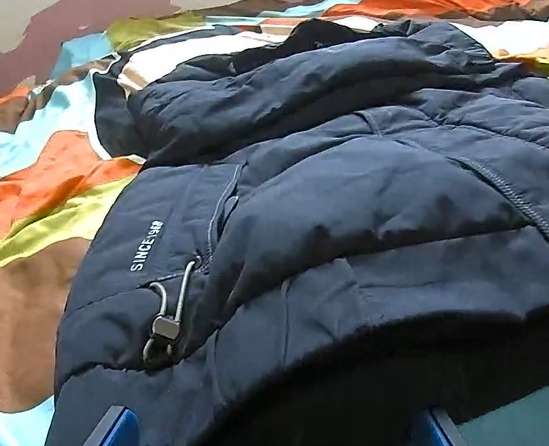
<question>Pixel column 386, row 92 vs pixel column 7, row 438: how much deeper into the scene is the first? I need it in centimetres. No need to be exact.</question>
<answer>27</answer>
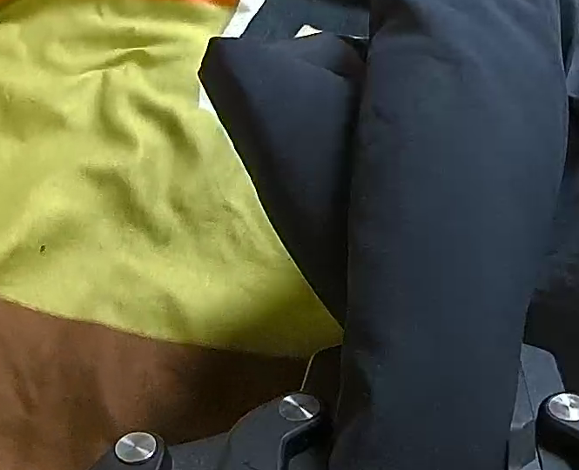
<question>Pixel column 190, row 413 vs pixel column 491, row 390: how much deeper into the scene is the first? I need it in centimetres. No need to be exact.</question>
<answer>12</answer>
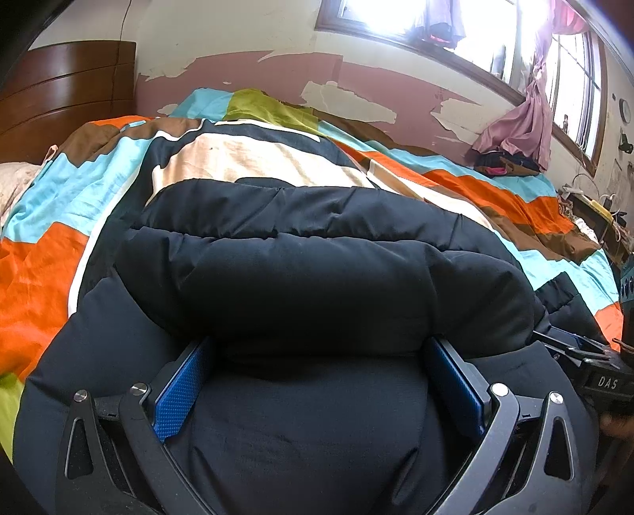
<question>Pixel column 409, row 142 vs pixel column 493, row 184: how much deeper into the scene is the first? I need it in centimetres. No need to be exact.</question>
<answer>27</answer>
